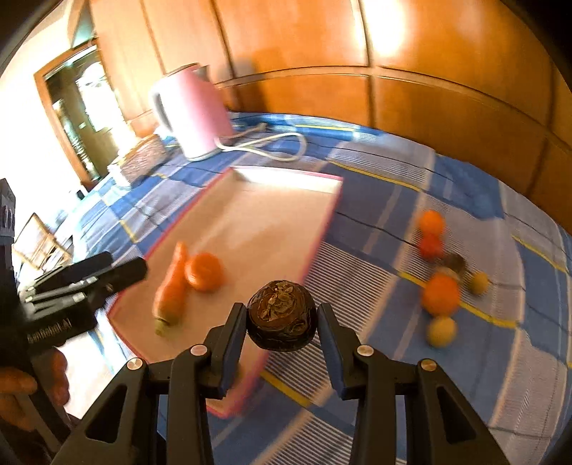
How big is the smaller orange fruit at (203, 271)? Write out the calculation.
Actual size ≈ 4.0 cm
Endpoints: (197, 254), (210, 291)
Apparent size = √((210 - 197)² + (291 - 254)²) = 39 px
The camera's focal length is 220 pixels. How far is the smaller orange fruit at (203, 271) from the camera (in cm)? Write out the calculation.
Distance from the camera = focal length × actual size / apparent size = 220 × 4.0 / 39 = 22.6 cm
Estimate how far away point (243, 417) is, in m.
0.140
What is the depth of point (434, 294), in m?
0.159
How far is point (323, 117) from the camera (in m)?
0.441
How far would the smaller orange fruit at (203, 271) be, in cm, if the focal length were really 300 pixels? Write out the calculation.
Distance from the camera = focal length × actual size / apparent size = 300 × 4.0 / 39 = 30.8 cm
